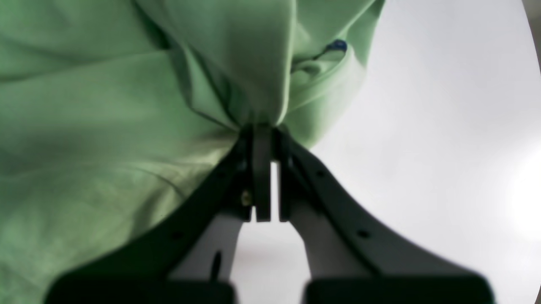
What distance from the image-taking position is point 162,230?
6.0 cm

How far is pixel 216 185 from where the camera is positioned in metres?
0.08

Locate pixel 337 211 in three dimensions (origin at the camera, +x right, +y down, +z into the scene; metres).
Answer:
(0.019, 0.017, 0.067)

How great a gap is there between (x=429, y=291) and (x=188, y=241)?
51 millimetres

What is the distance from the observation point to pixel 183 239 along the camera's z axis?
5.8cm

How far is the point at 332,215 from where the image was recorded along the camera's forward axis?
6.5 centimetres

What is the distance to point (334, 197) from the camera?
2.85 inches

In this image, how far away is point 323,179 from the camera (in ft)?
0.27

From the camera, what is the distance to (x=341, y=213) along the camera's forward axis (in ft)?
0.21

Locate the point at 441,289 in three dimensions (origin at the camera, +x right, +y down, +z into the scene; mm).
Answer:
(29, 23, 39)

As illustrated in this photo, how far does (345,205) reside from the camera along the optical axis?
0.227 feet

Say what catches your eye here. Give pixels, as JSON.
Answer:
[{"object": "dark neck label", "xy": [337, 44]}, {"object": "t-shirt", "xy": [237, 85]}]

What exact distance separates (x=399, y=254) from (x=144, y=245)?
6.0 cm
